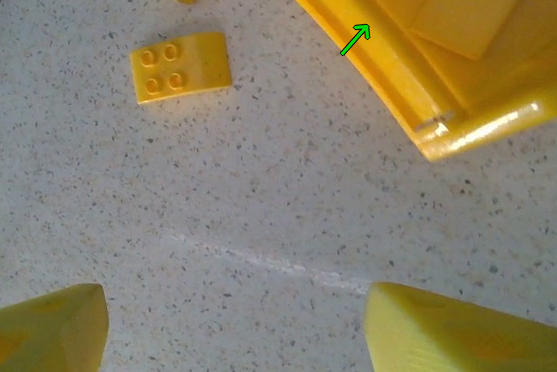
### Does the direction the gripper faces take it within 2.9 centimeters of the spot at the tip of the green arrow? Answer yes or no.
no

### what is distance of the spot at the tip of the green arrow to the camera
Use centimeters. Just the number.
17.3

